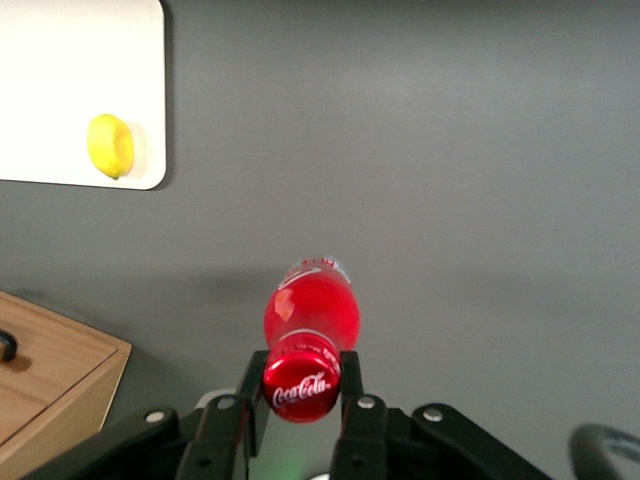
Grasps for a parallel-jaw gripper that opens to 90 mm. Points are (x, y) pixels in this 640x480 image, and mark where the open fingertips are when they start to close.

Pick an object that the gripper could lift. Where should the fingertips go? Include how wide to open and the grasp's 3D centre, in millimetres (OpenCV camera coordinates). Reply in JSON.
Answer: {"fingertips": [[82, 145], [142, 144]], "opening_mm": 84, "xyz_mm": [-290, -131, 524]}

